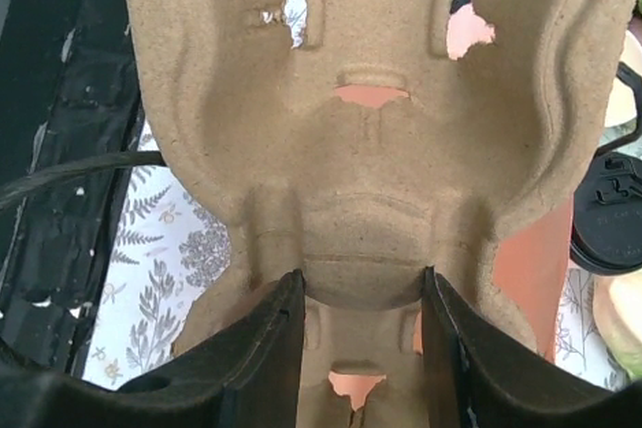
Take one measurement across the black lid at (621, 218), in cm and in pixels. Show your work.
Real size ≈ 8.3 cm
Edge pixels: (617, 274), (626, 157)
Size in the image = √((626 − 617)² + (274 − 157)²) = 117 px
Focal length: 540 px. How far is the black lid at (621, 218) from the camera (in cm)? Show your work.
Distance from the camera = focal length × real size ÷ size in the image = 540 × 8.3 ÷ 117 = 38.3 cm
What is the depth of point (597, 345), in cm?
47.7
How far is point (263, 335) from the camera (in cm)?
9.8
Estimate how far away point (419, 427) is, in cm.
15.7
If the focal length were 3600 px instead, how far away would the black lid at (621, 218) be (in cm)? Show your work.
Distance from the camera = focal length × real size ÷ size in the image = 3600 × 8.3 ÷ 117 = 255.4 cm
